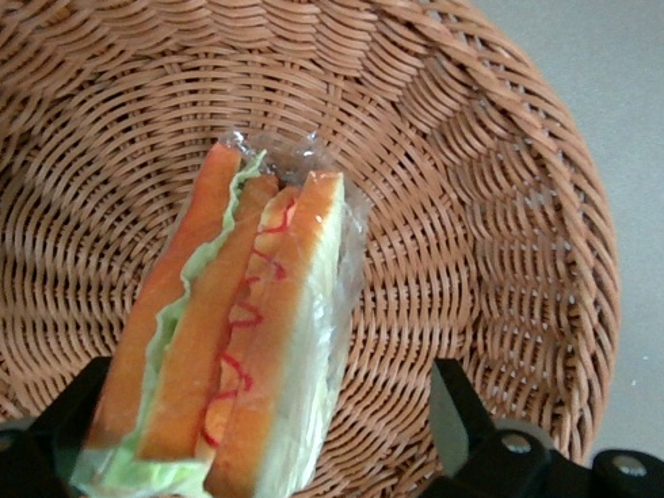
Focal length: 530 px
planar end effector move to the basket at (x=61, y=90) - 9 centimetres left / 9 centimetres up
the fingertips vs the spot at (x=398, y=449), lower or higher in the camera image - higher
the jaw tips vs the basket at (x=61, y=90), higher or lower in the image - lower
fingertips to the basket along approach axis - 6 centimetres
